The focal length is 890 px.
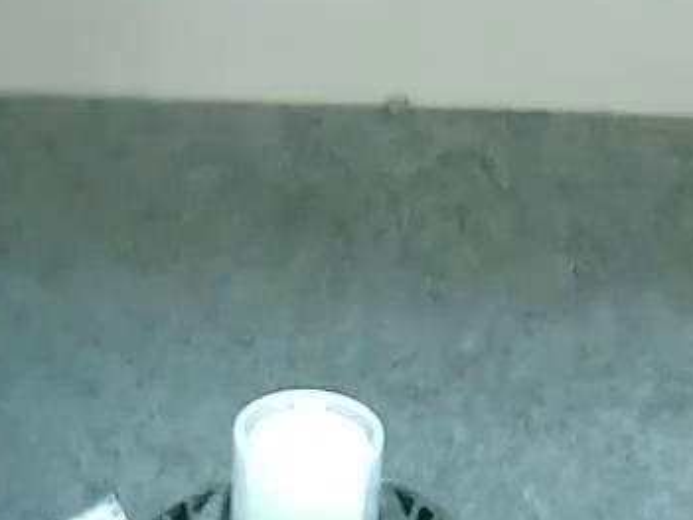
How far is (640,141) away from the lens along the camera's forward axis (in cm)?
44.7

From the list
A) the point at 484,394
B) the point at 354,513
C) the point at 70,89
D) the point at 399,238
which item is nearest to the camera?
the point at 354,513

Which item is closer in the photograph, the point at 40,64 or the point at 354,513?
the point at 354,513

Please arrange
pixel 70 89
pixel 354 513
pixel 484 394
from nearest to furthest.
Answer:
pixel 354 513, pixel 484 394, pixel 70 89

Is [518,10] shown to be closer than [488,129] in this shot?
Yes

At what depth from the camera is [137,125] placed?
0.456m

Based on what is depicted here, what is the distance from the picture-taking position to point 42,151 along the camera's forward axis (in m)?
0.449

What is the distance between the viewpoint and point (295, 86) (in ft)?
1.470

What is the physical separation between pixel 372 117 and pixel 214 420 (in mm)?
175

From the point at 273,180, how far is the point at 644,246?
179mm

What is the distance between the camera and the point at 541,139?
1.470 feet

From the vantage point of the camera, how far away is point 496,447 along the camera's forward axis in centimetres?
37.0

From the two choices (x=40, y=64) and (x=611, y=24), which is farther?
(x=40, y=64)

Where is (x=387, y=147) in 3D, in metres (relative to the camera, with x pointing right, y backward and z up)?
(0.021, -0.447, 0.055)

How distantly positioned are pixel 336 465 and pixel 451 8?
31.8 cm

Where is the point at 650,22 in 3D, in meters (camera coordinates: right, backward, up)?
(0.132, -0.399, 0.102)

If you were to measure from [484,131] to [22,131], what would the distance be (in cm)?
23.1

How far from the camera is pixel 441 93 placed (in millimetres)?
445

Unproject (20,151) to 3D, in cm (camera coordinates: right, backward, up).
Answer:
(-16.2, -44.9, 5.3)

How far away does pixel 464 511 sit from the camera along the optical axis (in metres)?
0.356

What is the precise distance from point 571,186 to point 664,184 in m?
0.044

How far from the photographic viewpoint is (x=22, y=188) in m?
0.439

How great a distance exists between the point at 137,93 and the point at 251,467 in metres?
0.372
